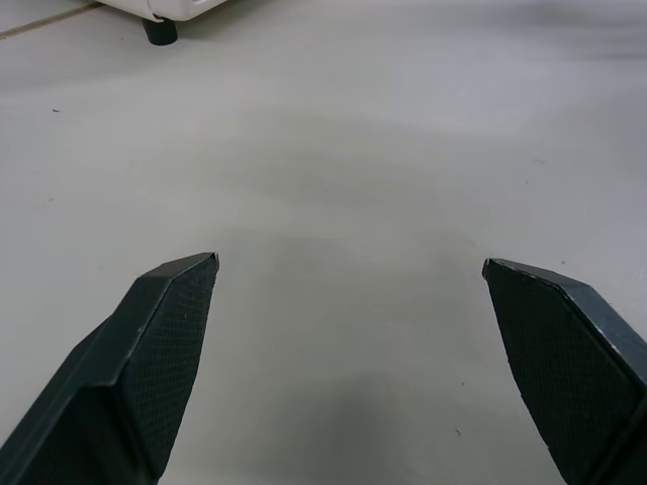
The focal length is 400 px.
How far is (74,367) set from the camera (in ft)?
0.190

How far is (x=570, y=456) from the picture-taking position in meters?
0.067

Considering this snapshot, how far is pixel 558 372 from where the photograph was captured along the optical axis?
70 mm

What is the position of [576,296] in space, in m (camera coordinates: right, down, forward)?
(0.046, 0.010, 0.071)

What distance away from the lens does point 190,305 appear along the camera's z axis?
8.2cm

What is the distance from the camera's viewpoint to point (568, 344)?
6.9 centimetres

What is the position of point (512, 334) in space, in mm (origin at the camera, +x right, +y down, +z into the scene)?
(41, 20, 87)

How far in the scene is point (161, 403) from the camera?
6.7 centimetres

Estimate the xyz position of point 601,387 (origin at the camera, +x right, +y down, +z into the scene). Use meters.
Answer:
(0.044, 0.023, 0.062)

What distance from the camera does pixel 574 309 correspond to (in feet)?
0.225

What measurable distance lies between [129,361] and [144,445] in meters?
0.015

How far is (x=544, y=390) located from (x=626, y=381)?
1.8cm

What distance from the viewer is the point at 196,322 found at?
8.5 centimetres

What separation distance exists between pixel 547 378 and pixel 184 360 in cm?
6.9

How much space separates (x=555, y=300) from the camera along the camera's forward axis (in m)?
0.073
